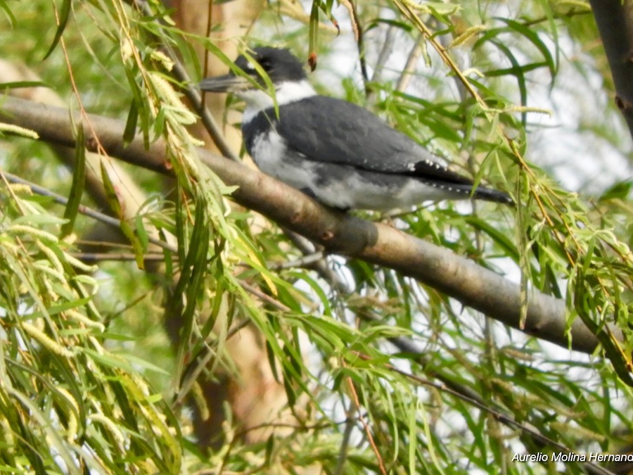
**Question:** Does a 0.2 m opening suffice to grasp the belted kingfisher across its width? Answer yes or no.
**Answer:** yes

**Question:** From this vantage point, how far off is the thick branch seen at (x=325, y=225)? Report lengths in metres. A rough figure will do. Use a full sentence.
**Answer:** Measured from the camera, the thick branch seen at (x=325, y=225) is 1.4 m away.

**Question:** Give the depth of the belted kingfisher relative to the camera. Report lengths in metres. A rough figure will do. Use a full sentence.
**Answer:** The range from the camera to the belted kingfisher is 1.8 m.

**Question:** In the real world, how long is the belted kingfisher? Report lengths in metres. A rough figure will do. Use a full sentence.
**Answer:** The longest measurement of the belted kingfisher is around 0.3 m.

